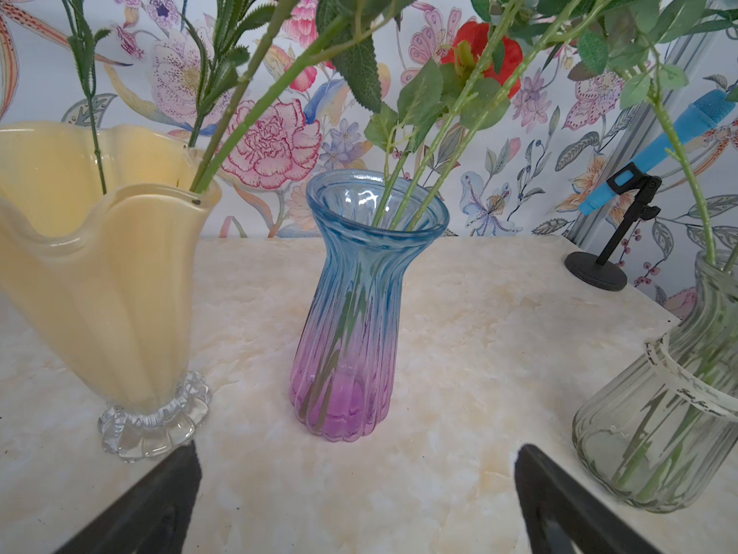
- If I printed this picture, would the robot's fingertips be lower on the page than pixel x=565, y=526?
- No.
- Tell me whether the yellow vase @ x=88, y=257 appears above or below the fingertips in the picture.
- In the picture, the yellow vase @ x=88, y=257 is above the fingertips.
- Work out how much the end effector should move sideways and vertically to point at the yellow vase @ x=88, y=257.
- 5 inches left, then 1 inch up.
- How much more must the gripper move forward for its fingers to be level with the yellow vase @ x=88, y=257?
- 3 inches.
